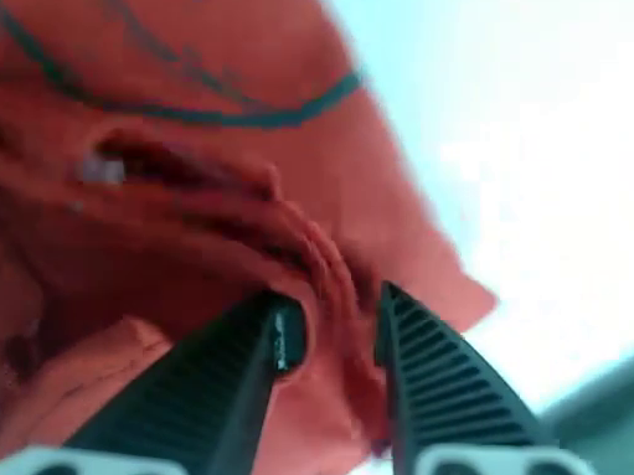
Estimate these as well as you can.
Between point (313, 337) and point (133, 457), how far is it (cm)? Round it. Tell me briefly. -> About 6 cm, straight-line.
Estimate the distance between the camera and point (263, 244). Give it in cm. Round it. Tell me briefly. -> Maybe 14 cm.
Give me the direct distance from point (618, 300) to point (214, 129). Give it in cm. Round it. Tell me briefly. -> Just about 12 cm.
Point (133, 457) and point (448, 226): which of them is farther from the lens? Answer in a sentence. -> That's point (448, 226).
